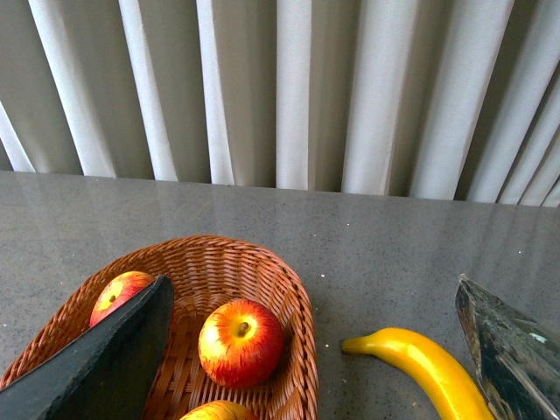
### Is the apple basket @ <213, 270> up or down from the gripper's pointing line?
Down

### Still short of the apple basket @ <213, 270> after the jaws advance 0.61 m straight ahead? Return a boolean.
False

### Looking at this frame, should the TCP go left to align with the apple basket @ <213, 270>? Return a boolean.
True

